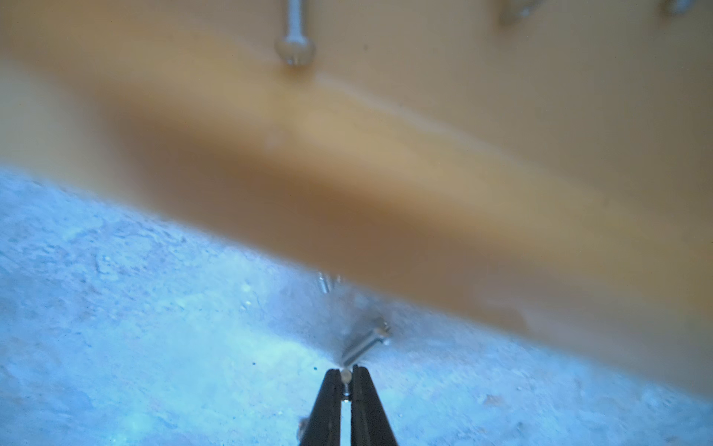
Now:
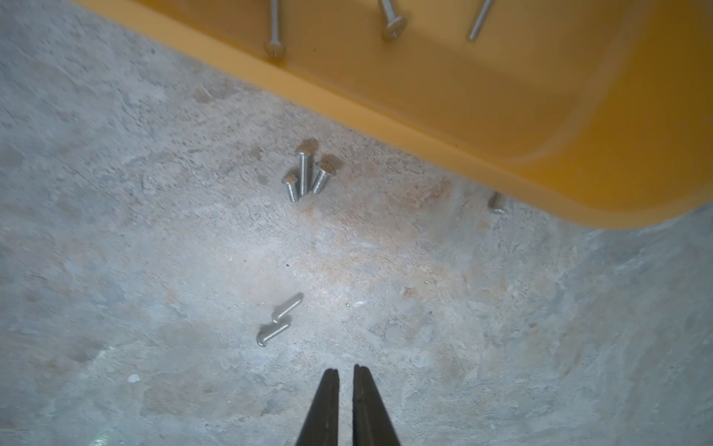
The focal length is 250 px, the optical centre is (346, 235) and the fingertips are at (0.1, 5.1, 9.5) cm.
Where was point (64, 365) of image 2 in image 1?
out of view
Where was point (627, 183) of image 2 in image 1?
out of view
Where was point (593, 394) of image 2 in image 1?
out of view
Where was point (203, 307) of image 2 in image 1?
[199, 416]
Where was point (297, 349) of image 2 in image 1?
out of view
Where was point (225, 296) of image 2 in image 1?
[228, 404]
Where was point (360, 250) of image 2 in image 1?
[423, 349]
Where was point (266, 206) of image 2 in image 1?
[282, 294]
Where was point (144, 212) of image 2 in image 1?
[105, 303]
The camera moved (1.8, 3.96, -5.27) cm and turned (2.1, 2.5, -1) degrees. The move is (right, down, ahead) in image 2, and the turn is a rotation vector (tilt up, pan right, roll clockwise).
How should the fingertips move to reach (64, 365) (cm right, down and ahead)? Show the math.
In image 1: out of view, so can't triangulate
Depth ≈ 17.7 cm
Right of the camera ≈ -20.0 cm
Down from the camera ≈ 8.5 cm
Offset = (right, down, depth) - fingertips = (-20.0, 8.5, 17.7) - (0.1, 5.1, 9.5) = (-20.1, 3.4, 8.2) cm
Between the fingers? no
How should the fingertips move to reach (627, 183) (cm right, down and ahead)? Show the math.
In image 1: out of view, so can't triangulate
Depth ≈ 9.7 cm
Right of the camera = (x - centre x) · depth / focal length = (627 - 346) · 9.7 / 250 = 10.9 cm
Down from the camera = (y - centre y) · depth / focal length = (183 - 235) · 9.7 / 250 = -2.0 cm
Offset = (right, down, depth) - fingertips = (10.9, -2.0, 9.7) - (0.1, 5.1, 9.5) = (10.8, -7.1, 0.2) cm
Between the fingers? no
